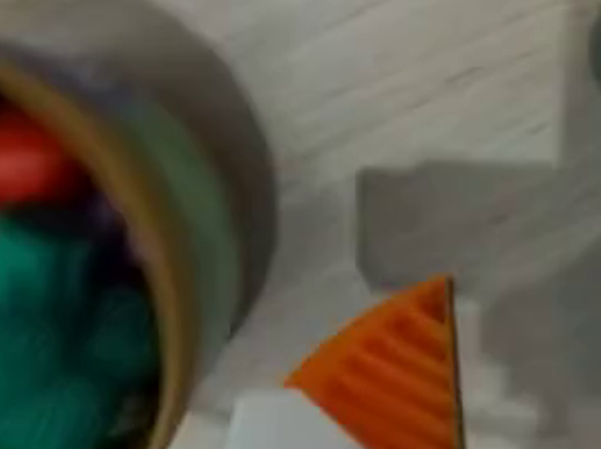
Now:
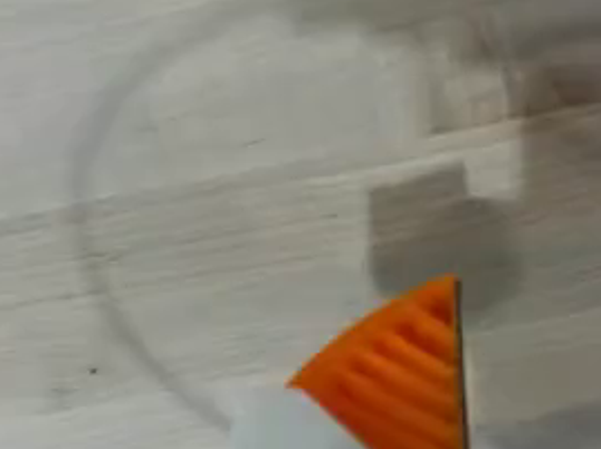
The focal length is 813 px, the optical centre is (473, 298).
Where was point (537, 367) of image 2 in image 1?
out of view
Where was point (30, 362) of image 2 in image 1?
out of view
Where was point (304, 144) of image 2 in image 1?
out of view
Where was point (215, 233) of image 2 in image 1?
out of view
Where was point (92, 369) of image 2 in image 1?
out of view
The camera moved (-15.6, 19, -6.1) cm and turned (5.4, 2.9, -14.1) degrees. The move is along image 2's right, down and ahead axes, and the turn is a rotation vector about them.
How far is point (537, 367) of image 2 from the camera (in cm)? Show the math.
Match in image 1: out of view, so can't triangulate
Depth by eye ≈ 39.3 cm
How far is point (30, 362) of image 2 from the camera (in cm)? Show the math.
Match in image 1: out of view, so can't triangulate
Depth by eye ≈ 39.9 cm
